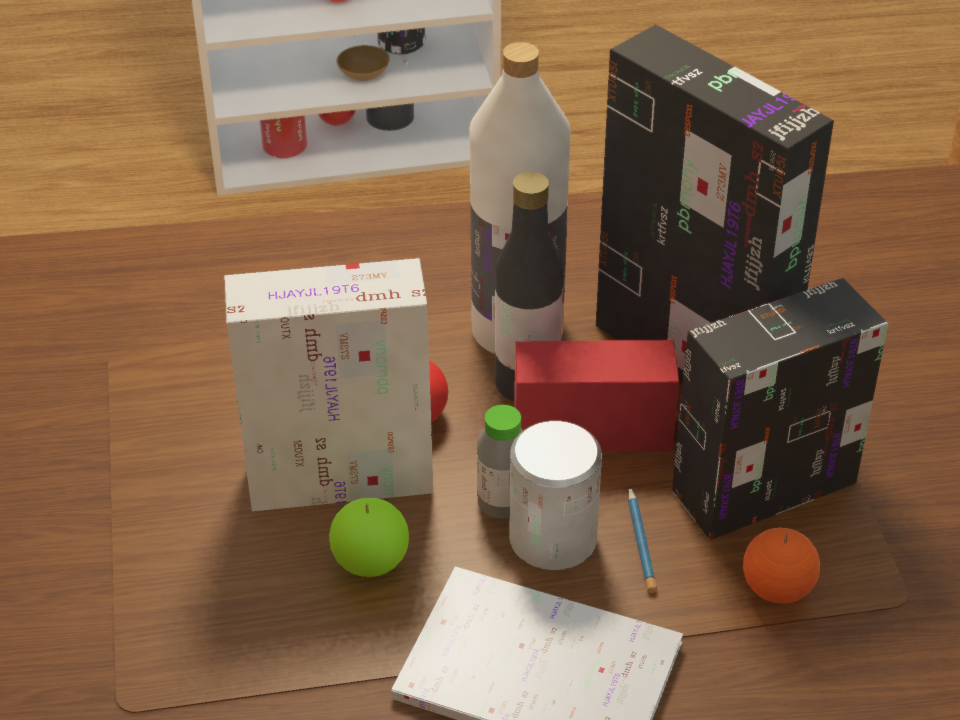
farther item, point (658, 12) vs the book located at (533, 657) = Point (658, 12)
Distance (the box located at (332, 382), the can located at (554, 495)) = 0.20 metres
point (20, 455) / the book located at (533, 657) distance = 0.51 metres
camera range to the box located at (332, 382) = 1.47 metres
